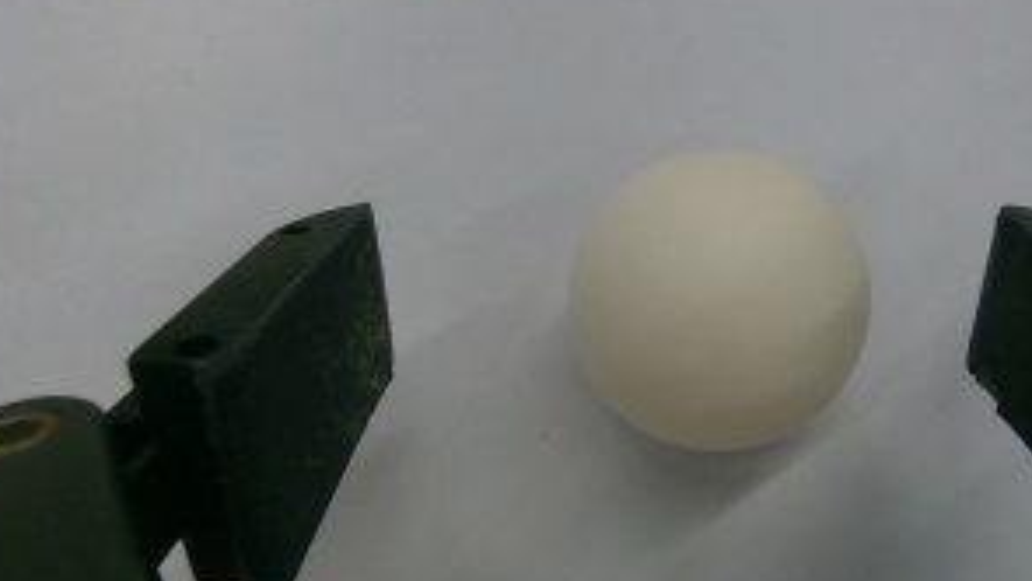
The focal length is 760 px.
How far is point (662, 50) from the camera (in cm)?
13.6
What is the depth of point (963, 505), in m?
0.113
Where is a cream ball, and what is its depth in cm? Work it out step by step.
Location: (718, 299)
Edge pixels: (571, 301), (869, 301)
Size in the image = 869 − 571 = 298 px
Real size ≈ 3.7 cm
Depth = focal length × real size / size in the image = 760 × 3.7 / 298 = 9.4 cm
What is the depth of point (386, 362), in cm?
11.4
